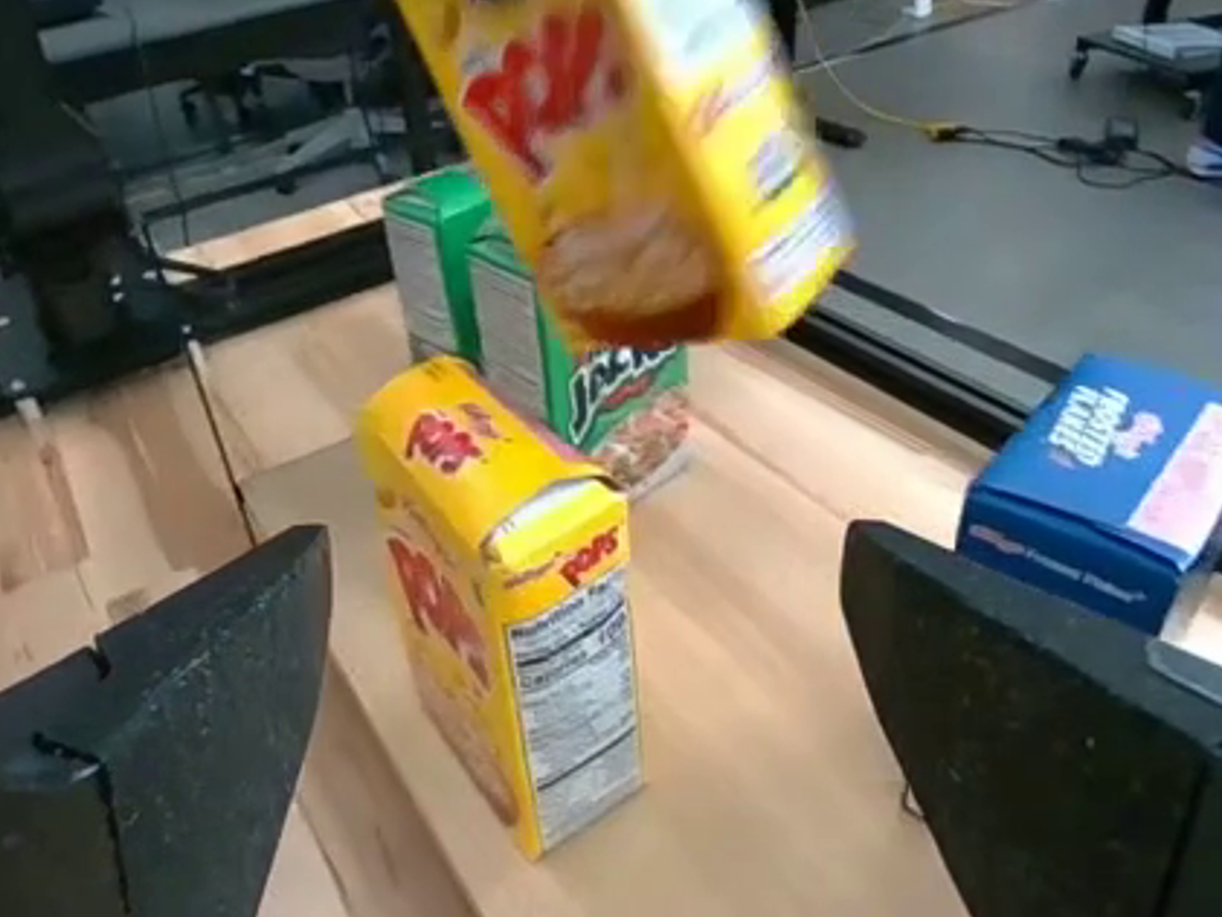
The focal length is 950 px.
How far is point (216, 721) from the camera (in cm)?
7.4
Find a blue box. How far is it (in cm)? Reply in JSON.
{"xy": [1101, 512], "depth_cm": 19.3}
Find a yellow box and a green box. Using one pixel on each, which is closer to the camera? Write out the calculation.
Yellow box: at (500, 509), depth: about 21.1 cm
Green box: at (611, 399), depth: about 36.6 cm
Compare the depths: 21.1 < 36.6
Closer: yellow box
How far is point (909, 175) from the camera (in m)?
3.12
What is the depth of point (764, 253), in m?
0.23
